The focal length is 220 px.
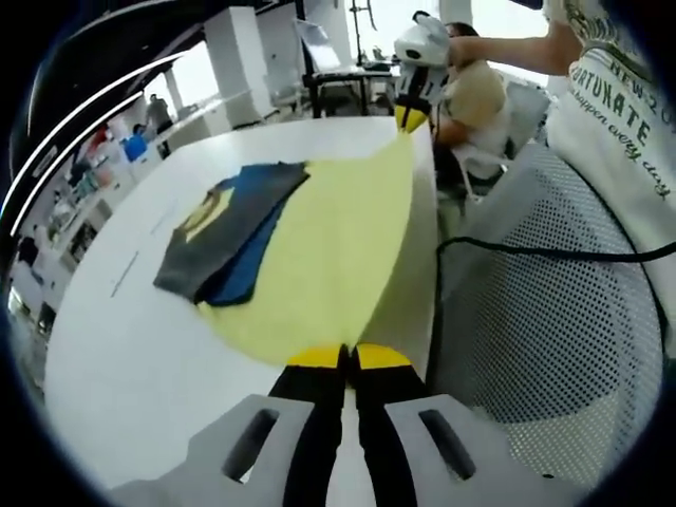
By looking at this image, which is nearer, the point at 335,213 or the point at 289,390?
the point at 289,390

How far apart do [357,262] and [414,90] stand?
0.273 metres

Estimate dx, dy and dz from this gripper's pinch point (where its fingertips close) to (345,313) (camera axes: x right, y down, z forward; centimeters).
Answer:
(0.1, 1.2, 8.9)

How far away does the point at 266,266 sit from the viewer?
264 mm

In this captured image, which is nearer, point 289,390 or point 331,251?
point 289,390

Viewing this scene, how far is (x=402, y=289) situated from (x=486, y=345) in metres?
0.104

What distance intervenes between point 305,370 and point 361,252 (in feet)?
0.604

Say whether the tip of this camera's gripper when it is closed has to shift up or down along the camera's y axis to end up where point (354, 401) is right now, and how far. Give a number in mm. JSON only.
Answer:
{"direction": "down", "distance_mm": 78}

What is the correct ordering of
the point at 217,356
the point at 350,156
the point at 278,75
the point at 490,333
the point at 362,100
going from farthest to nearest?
the point at 278,75
the point at 362,100
the point at 350,156
the point at 217,356
the point at 490,333

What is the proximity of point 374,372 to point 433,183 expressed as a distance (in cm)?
32.8

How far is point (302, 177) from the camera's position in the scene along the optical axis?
1.262ft

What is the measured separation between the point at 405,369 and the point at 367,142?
0.484 metres

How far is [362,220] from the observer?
11.52 inches

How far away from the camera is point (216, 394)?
0.538 feet

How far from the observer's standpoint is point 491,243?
6.79 inches

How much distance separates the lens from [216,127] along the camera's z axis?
90.78 inches

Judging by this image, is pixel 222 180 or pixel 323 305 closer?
pixel 323 305

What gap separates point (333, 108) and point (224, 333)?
2371 millimetres

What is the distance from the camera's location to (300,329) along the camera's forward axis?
20.7 centimetres

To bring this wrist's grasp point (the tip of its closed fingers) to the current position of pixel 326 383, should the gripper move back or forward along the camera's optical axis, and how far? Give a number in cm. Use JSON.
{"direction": "back", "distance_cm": 4.9}

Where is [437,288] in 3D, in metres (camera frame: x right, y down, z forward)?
(0.096, 0.042, 0.222)

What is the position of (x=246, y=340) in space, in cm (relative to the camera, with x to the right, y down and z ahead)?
(-10.4, 9.4, 20.2)

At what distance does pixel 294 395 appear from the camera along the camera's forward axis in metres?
0.065

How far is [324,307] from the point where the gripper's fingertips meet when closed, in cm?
9.9

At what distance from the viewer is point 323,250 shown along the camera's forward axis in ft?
0.883

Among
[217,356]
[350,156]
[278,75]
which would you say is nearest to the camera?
[217,356]

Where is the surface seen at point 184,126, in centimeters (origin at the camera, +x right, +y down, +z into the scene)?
(-197.7, -149.2, 187.0)
